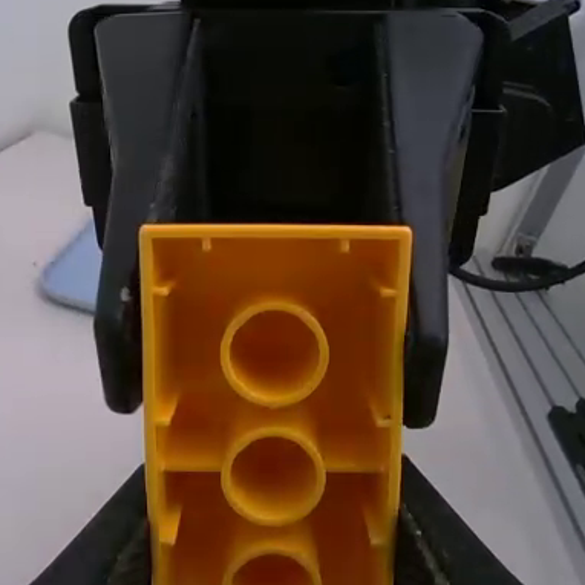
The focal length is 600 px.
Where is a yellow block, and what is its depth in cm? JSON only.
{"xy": [276, 322], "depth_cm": 7.7}
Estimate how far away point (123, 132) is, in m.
0.094
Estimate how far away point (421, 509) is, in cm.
7.3
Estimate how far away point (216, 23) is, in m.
0.124
